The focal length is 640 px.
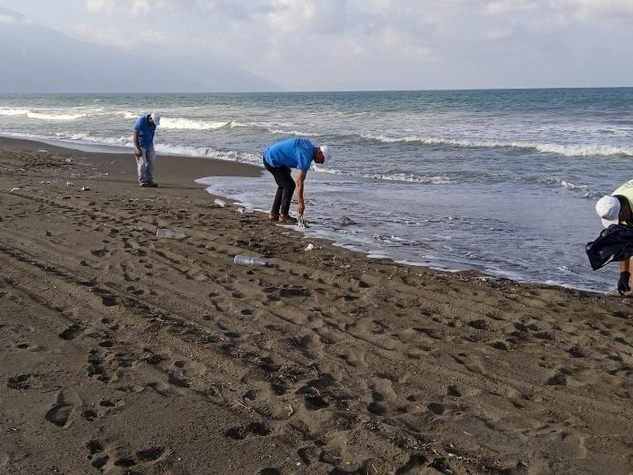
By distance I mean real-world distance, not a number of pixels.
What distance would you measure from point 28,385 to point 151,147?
8.46m

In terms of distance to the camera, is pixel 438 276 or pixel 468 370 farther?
pixel 438 276

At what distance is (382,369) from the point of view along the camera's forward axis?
13.4ft

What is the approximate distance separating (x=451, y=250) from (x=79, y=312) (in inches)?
172

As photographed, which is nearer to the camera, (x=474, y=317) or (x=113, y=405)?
(x=113, y=405)

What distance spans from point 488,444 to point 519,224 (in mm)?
6311

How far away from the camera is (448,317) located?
5.16 m

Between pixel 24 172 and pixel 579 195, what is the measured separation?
10.6 meters

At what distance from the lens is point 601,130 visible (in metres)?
24.1

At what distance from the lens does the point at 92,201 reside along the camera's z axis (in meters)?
9.60

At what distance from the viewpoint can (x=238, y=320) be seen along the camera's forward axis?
15.9ft

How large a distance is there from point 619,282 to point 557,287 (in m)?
0.53

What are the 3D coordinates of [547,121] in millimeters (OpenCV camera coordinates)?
(10327, -5185, 29303)

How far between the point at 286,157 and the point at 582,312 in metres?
4.39

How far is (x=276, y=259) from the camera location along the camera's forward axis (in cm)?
665

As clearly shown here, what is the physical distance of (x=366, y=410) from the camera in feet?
11.6

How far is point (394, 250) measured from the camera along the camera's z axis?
7436 mm

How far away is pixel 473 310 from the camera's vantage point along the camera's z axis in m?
5.29

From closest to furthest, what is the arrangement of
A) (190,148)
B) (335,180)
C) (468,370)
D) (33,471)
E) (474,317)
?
(33,471) → (468,370) → (474,317) → (335,180) → (190,148)

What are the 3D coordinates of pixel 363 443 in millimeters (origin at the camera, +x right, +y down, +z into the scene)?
(228, 1014, 3176)

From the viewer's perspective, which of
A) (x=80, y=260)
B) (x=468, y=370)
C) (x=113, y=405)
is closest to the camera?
(x=113, y=405)

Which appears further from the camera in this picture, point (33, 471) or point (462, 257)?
point (462, 257)

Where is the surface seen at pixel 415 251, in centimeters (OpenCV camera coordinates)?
(113, 16, 744)
